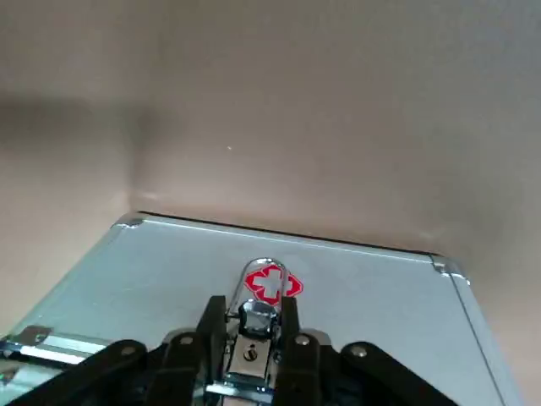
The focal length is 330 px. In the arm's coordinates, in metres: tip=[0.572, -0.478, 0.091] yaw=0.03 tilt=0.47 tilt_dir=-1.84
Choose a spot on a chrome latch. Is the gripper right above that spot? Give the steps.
Chrome latch: pixel (268, 286)
Going straight down, the gripper lands at: (254, 314)
Gap right in the picture ≈ 0.001 m
Gap up in the picture ≈ -0.012 m (measured parallel to the ground, though from here the point appears above the landing spot)
Picture right, in the arm's axes = (cos(yaw), sin(yaw)) = (cos(0.03), sin(0.03)) = (1.000, 0.030)
Picture up, in the arm's axes = (-sin(yaw), cos(yaw)) = (-0.030, 1.000)
Move = gap right × picture right + gap up × picture up = 0.001 × (1.000, 0.030) + (-0.012) × (-0.030, 1.000) = (0.001, -0.012) m
New position = tip + move = (0.572, -0.478) + (0.001, -0.012) = (0.573, -0.490) m
Length of the move = √(0.001² + (-0.012)²) = 0.012 m
Lined up (within 0.02 m)? 0.012 < 0.02, so yes
